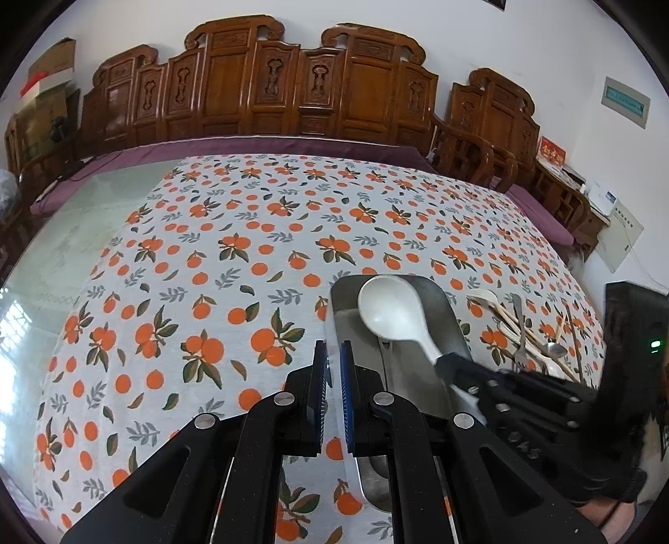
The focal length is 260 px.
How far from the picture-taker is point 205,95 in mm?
902

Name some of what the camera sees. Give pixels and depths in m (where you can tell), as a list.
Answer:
- tray (448,310): 0.249 m
- white spoon (391,310)

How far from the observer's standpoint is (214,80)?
865 mm

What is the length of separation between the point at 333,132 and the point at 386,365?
118.3 cm

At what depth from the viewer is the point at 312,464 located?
17.5 cm

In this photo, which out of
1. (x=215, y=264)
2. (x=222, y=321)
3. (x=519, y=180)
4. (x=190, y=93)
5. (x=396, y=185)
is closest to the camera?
(x=222, y=321)

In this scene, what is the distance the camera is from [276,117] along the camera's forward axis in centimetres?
102.6

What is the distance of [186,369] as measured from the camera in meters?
0.212

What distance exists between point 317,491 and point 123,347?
0.246 m

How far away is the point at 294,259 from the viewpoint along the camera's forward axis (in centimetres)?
33.4

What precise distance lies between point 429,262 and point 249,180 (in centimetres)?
37.5

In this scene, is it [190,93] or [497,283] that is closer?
[497,283]

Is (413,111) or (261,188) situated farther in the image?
(413,111)

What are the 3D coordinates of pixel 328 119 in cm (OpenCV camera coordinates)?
(-3.0, -79.7, 105.9)

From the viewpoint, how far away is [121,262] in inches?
11.20

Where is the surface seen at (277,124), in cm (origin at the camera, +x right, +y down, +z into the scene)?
(-27.6, -77.2, 104.6)

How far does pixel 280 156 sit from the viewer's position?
579 mm

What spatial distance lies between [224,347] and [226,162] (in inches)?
19.31
